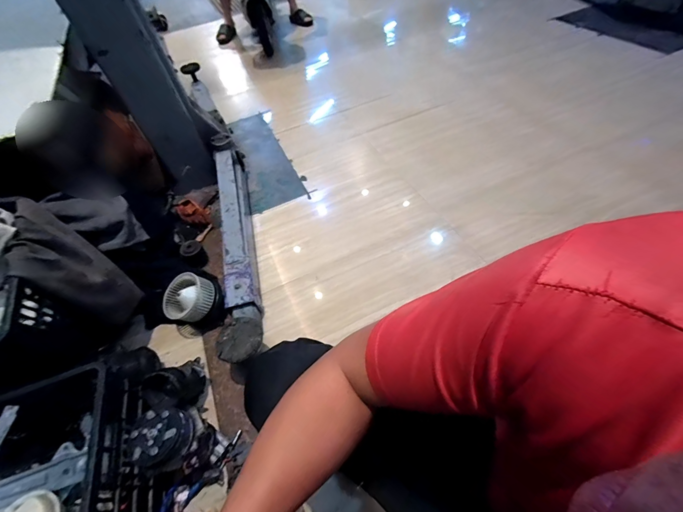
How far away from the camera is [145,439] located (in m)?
0.640

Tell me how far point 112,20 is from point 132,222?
603mm

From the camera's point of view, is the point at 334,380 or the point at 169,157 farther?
the point at 169,157

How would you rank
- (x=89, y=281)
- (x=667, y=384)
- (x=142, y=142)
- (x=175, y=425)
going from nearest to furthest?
(x=667, y=384) → (x=175, y=425) → (x=89, y=281) → (x=142, y=142)

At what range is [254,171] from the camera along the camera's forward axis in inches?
60.54

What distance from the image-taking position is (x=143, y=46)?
100.3 cm

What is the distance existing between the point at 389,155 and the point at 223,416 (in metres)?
1.289

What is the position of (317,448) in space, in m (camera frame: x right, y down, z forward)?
(-0.023, 0.184, 0.295)

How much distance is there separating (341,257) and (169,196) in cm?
80.9

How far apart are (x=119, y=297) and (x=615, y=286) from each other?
105.2cm

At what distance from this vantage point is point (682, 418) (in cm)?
13.7

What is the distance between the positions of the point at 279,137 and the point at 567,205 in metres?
1.509

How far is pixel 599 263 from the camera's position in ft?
0.546

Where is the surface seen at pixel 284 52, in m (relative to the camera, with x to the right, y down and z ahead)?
(-0.433, -1.538, 2.332)

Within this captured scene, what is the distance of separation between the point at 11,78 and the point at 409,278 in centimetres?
131.0

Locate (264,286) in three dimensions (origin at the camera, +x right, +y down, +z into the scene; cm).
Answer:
(-27.1, 10.7, 108.8)

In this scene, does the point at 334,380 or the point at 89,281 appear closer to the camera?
the point at 334,380

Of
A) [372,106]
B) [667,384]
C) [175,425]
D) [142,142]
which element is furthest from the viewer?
[372,106]

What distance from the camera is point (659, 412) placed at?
14.2 cm

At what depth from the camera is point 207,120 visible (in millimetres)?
1326

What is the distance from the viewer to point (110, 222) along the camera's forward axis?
3.097 ft

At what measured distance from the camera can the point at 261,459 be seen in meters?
0.298

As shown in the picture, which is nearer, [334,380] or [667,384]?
[667,384]
